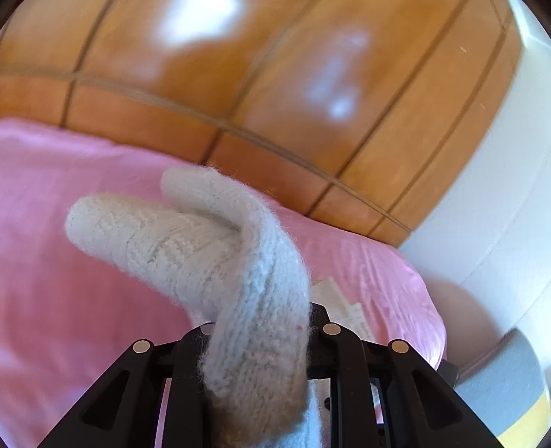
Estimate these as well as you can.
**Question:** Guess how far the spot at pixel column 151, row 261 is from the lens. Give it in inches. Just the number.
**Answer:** 3.4

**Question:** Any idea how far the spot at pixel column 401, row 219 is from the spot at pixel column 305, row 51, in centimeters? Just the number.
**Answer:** 89.4

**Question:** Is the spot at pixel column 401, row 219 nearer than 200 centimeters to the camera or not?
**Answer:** yes

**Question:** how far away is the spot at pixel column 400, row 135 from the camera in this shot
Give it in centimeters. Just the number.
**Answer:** 64.7

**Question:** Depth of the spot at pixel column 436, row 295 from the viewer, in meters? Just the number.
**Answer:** 0.993

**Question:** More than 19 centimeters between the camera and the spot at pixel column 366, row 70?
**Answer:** yes

